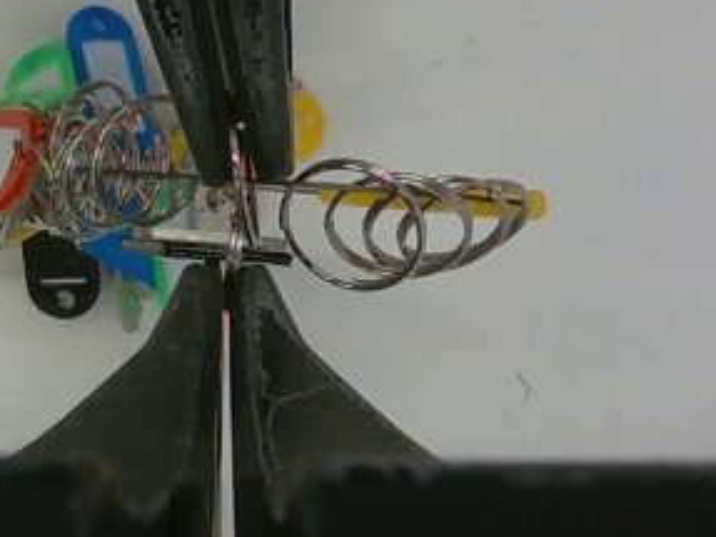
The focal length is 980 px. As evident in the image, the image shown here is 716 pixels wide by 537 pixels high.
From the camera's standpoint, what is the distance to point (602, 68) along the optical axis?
37.0cm

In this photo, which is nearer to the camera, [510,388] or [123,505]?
[123,505]

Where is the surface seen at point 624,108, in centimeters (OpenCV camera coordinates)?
(9.9, -6.1, 37.6)

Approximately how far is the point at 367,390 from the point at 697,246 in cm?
14.9

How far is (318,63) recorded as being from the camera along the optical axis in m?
0.32

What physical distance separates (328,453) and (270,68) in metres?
0.06

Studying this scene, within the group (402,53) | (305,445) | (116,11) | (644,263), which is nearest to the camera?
(305,445)

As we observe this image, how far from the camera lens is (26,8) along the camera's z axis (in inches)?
10.90

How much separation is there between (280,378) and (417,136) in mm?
247

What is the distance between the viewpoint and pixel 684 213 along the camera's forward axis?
0.39 metres

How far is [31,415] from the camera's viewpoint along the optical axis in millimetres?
285

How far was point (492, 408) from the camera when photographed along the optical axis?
1.169 ft

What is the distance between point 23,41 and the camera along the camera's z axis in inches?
10.91

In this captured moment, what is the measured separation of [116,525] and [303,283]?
11.04 inches

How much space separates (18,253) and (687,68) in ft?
0.86

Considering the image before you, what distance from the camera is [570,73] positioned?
1.194 feet

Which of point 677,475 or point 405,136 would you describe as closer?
point 677,475

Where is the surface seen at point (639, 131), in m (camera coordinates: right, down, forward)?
(0.105, -0.053, 0.379)

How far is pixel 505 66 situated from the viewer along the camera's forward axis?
35.2cm

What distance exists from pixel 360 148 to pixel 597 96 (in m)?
0.10

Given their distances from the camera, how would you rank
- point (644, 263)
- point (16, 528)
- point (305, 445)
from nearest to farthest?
point (16, 528), point (305, 445), point (644, 263)

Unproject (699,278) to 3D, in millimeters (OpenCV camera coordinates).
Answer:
(130, 3, 395)

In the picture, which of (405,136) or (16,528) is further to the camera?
(405,136)
